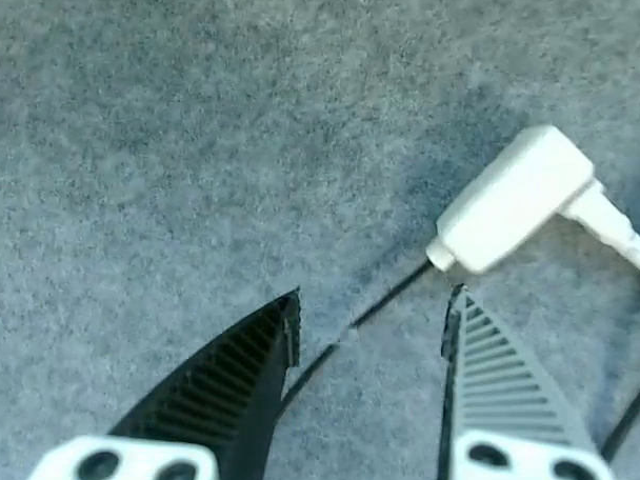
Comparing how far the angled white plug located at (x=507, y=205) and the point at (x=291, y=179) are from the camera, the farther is the point at (x=291, y=179).
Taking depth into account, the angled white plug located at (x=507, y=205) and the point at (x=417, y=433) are 0.10m apart.
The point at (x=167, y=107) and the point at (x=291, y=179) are 0.07m apart.
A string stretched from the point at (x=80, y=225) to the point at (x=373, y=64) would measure 0.16m.
